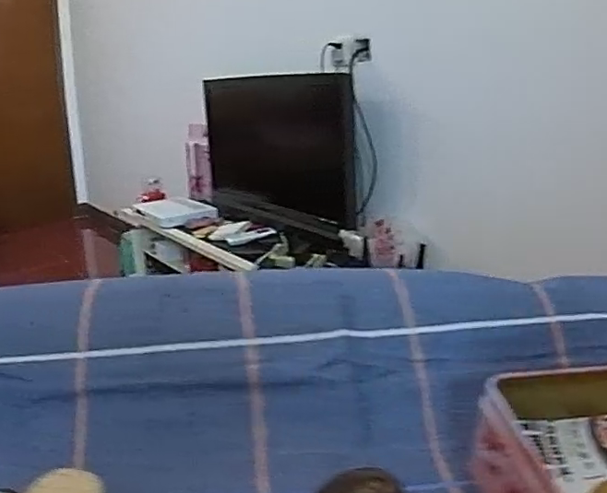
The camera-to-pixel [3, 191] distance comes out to 3.76 metres.
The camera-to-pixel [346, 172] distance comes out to 1.57 metres.
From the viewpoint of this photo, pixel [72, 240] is 3.59 metres away.
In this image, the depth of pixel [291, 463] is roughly 0.25 metres.
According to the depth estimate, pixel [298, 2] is 1.81 metres from the camera.
